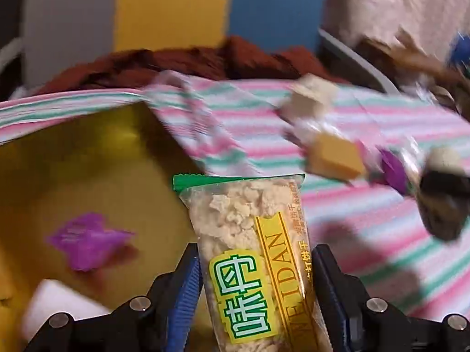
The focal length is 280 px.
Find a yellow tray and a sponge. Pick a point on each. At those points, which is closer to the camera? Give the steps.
Yellow tray: pixel (111, 163), depth ≈ 30.3 cm
Sponge: pixel (333, 157), depth ≈ 34.6 cm
Depths: 30.3 < 34.6
Answer: yellow tray
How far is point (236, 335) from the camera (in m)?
0.09
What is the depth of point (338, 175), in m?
0.35
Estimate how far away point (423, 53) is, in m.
1.18
